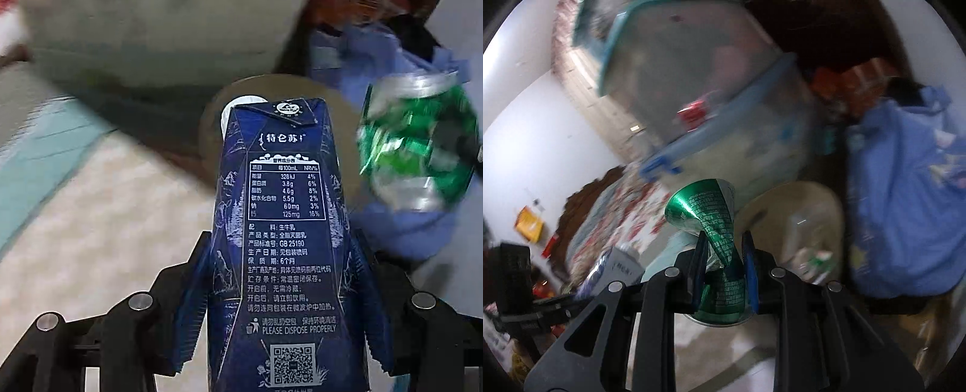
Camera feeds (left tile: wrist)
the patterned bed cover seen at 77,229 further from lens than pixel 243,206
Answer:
yes
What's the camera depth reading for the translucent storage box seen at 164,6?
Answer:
Approximately 309 millimeters.
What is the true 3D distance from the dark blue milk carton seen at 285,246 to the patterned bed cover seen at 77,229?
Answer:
Roughly 210 millimeters in a straight line.
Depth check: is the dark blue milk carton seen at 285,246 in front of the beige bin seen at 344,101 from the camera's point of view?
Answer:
yes
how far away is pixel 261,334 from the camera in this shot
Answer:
It's 89 millimeters away.
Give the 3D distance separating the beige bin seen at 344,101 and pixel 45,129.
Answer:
Approximately 363 millimeters.
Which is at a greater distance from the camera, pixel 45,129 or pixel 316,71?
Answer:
Pixel 316,71 sits farther back.
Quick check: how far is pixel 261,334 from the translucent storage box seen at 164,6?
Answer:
Best guess: 342 millimeters.
